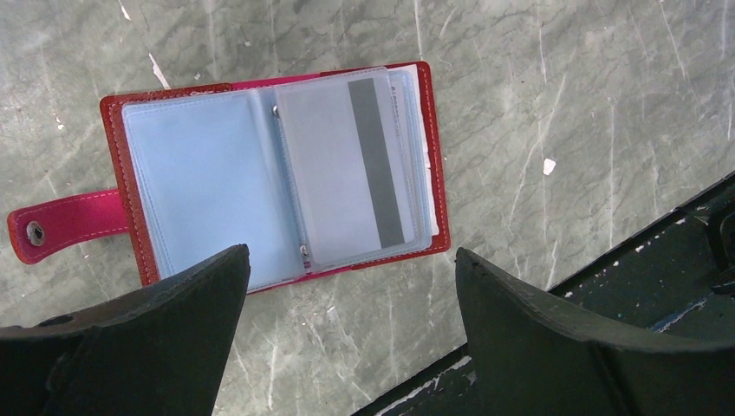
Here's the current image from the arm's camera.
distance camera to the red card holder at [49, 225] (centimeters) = 14.9
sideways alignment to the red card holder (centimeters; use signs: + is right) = -12.1
